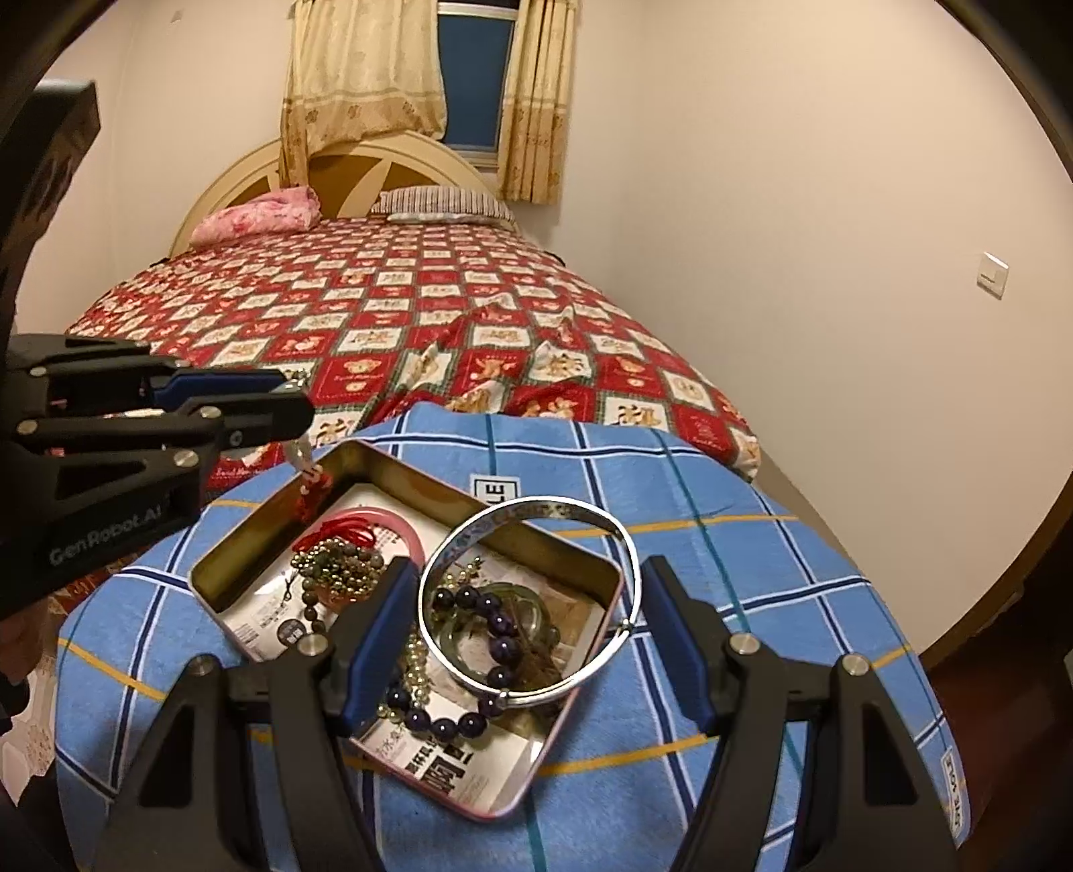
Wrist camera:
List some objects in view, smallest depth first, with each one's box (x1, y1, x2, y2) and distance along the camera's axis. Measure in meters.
1. dark bead bracelet: [384, 584, 524, 744]; 0.172 m
2. green jade bangle: [425, 582, 560, 681]; 0.202 m
3. pink bangle: [331, 507, 425, 567]; 0.258 m
4. bed: [71, 134, 760, 480]; 0.558 m
5. pink pillow: [191, 186, 321, 249]; 1.305 m
6. striped pillow: [370, 185, 514, 223]; 1.526 m

